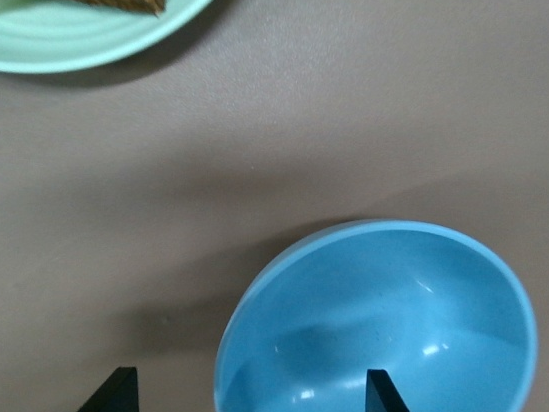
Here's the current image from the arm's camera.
**Alignment to the blue bowl at 411,299, two components please: lateral and vertical.**
Right: 7.6 centimetres / up: 2.6 centimetres

**Tell the distance of the fingers tips to the green plate at 9,31.**
16.8 centimetres

**Report the distance the blue bowl at 411,299 lies ahead of the fingertips along the gripper's heading.**
3.0 centimetres

